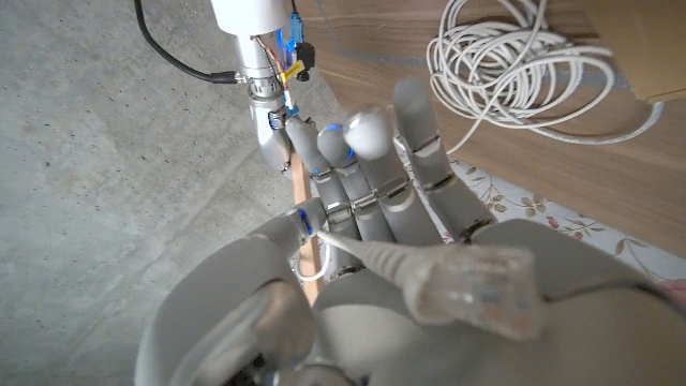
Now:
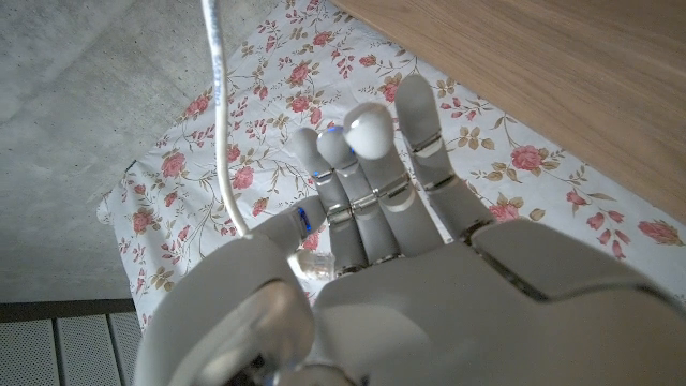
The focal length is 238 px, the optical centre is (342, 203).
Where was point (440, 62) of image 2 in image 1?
[519, 181]
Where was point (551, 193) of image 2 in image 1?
out of view
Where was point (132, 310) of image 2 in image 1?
out of view
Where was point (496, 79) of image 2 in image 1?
[600, 203]
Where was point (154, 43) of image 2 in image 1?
[253, 184]
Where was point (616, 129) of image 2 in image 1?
out of view
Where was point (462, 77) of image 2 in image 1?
[551, 196]
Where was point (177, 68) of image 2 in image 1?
[267, 197]
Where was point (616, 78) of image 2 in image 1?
out of view
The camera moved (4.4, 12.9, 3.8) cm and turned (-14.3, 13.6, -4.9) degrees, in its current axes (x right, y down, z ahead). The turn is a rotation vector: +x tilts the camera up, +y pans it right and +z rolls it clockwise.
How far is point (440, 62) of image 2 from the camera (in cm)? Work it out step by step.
In image 1: (519, 181)
Lens distortion: small, but non-square pixels can throw off triangulation
Estimated depth: about 50.1 cm
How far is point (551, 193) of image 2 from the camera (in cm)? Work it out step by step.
In image 1: out of view, so can't triangulate
Estimated depth: about 38.6 cm
